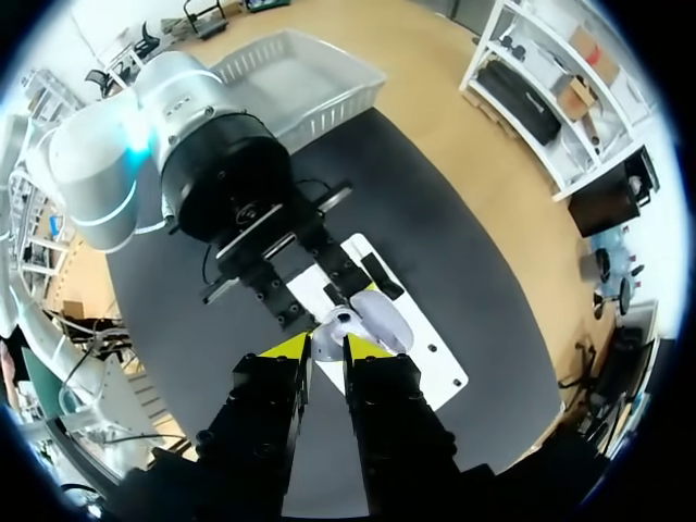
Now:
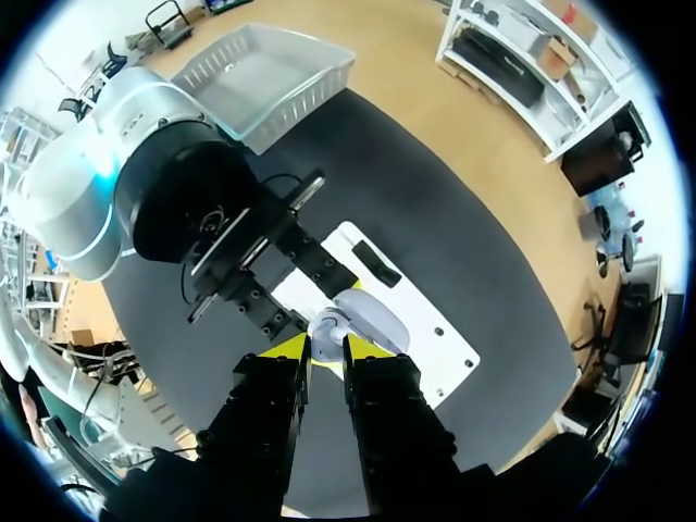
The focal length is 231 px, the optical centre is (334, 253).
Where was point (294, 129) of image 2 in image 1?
[319, 140]
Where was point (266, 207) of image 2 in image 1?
[298, 206]
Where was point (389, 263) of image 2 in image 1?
[394, 278]
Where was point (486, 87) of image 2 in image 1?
[505, 121]
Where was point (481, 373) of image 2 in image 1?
[468, 394]
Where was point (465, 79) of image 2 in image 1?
[486, 111]
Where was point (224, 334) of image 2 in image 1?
[225, 325]
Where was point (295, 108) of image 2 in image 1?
[323, 119]
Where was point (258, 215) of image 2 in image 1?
[290, 212]
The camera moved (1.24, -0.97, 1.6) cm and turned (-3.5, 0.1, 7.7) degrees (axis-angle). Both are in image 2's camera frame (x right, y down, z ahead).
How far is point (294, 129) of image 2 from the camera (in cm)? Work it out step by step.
Match in image 1: (319, 140)
Lens distortion: too large to triangulate
Depth ≈ 33.6 cm
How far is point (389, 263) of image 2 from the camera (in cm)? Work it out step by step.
Match in image 1: (394, 278)
Lens distortion: small
Corrected for the turn = (394, 278) rotated by (3.5, -0.1, -7.7) degrees = (395, 256)
Parallax in y = 256 - 263 = -7 px, too small to triangulate
Depth ≈ 29.9 cm
